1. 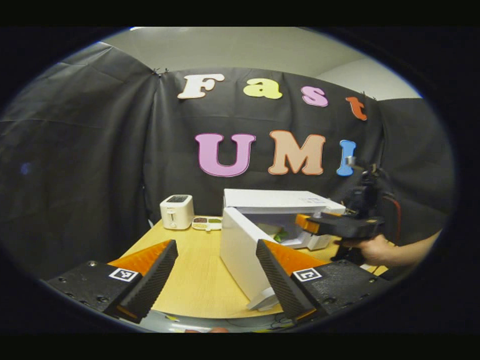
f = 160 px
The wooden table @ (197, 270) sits 41.8 cm from the camera.
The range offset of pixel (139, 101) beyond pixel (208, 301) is 37.3 cm.
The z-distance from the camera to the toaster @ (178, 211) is 63.5 cm.
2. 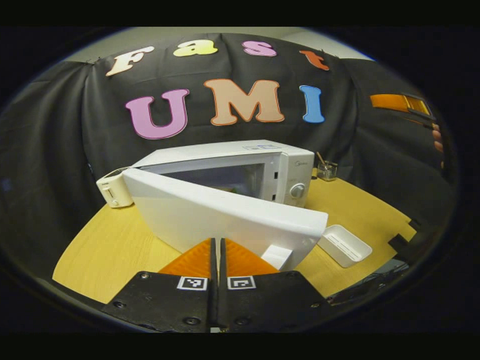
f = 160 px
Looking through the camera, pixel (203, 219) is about 16.5 cm away.
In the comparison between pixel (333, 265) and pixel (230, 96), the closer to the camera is pixel (333, 265).
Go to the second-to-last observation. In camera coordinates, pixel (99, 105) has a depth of 40.7 cm.
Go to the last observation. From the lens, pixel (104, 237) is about 32.4 cm away.
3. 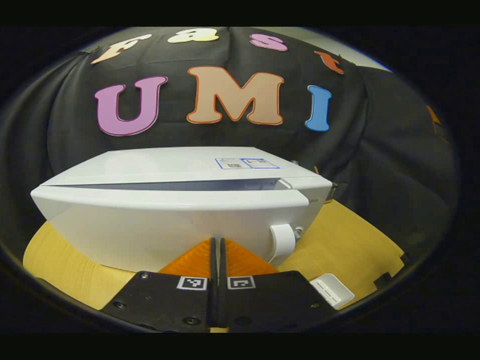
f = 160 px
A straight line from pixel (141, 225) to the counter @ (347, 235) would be 54.3 cm long.
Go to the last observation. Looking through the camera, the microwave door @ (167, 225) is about 12.6 cm away.
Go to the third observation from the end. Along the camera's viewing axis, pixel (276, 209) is 46.9 cm out.
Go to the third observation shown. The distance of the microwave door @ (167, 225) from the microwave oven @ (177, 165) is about 10.2 cm.
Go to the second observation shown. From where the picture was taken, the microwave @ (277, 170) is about 35.8 cm away.
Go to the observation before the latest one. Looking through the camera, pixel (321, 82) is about 61.0 cm away.
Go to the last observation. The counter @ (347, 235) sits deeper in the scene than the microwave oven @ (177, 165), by 20.1 cm.
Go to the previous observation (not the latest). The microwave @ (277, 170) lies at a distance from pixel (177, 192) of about 25.0 cm.
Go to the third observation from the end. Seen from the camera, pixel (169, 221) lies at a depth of 62.1 cm.
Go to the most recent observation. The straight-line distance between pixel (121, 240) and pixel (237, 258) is 12.8 cm.
